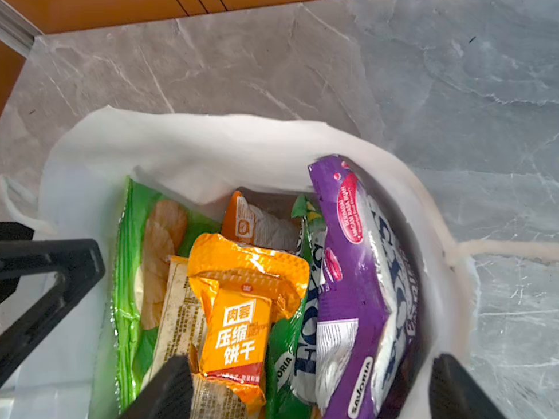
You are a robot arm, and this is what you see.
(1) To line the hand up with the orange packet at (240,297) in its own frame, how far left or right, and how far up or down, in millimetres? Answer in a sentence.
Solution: It's 35 mm to the left and 71 mm down in the gripper's frame.
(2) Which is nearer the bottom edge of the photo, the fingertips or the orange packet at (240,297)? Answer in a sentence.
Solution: The fingertips are nearer the bottom of the photo than the orange packet at (240,297).
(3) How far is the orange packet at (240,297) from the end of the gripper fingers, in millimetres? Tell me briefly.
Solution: Around 121 mm to the orange packet at (240,297).
